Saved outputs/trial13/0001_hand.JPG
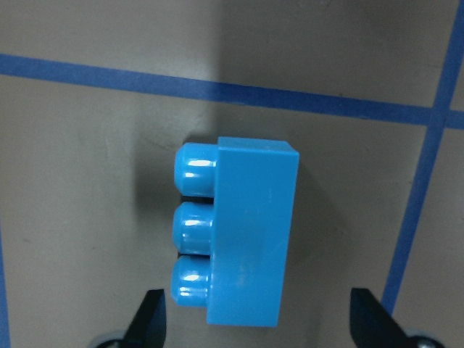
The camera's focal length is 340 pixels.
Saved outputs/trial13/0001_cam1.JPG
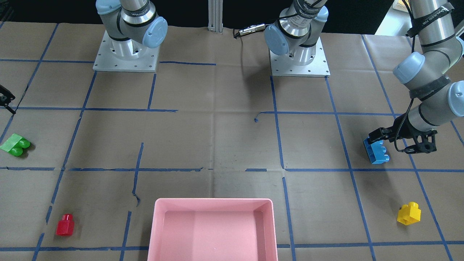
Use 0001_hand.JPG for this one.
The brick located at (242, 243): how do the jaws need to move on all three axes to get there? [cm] The TCP reaches the brick located at (242, 243) after a tool-frame translation of 0.8 centimeters to the left, 2.6 centimeters up and 0.2 centimeters back.
